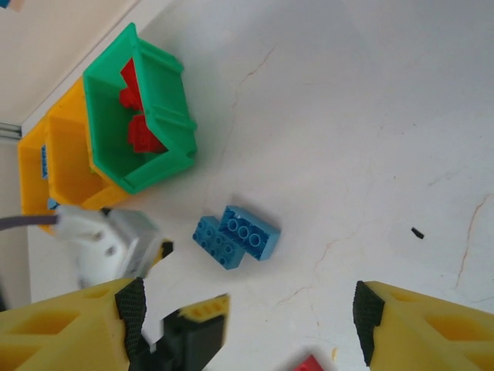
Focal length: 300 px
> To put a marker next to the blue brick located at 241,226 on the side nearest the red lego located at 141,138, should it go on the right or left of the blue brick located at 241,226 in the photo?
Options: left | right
left
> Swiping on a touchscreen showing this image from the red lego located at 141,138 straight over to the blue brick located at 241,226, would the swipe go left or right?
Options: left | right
right
